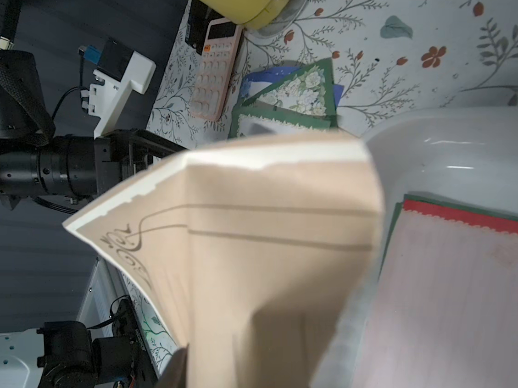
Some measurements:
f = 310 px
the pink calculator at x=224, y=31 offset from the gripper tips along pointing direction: 43cm
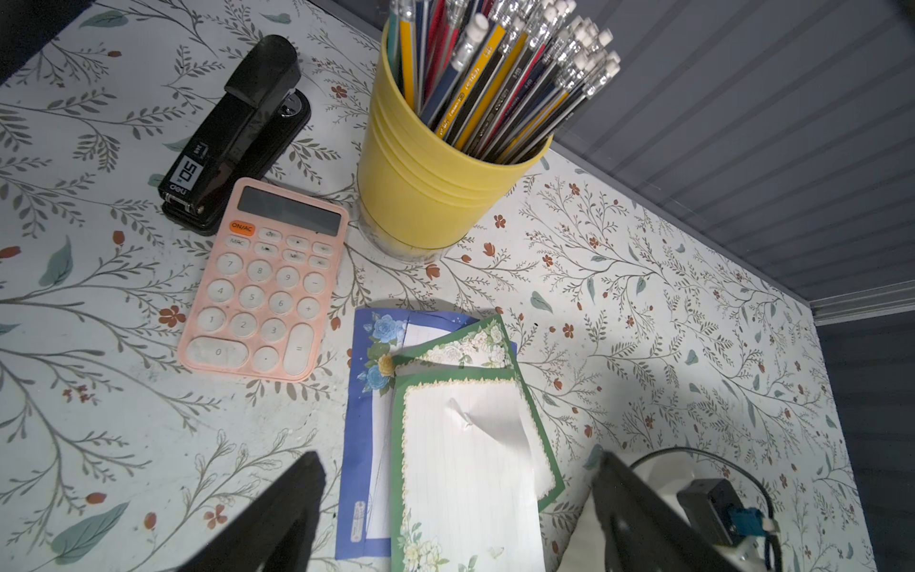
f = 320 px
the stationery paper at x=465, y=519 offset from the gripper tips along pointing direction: 9cm
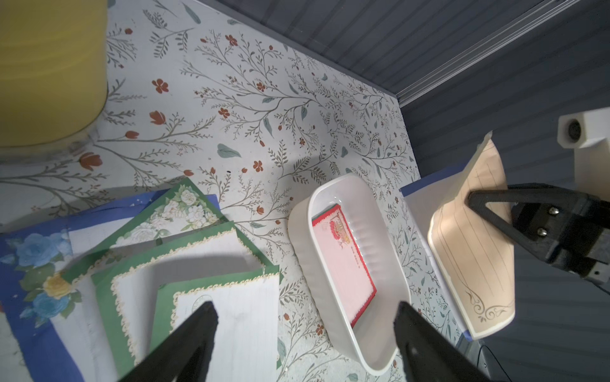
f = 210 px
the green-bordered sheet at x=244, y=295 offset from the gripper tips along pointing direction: 9cm
